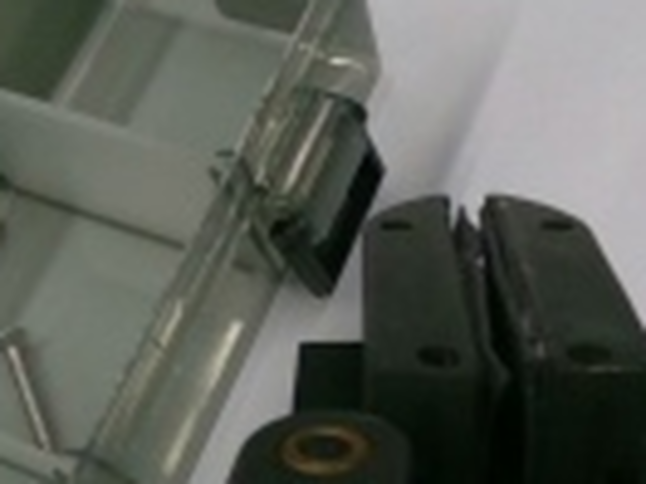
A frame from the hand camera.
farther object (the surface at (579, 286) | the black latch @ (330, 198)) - the black latch @ (330, 198)
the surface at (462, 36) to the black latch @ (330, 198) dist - 2in
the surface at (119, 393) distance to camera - 6in
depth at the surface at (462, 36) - 8in
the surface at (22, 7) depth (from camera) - 8in
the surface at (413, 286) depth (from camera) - 4in
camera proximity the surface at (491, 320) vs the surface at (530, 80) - the surface at (491, 320)
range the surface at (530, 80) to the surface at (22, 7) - 4in
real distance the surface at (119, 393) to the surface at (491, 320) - 3in
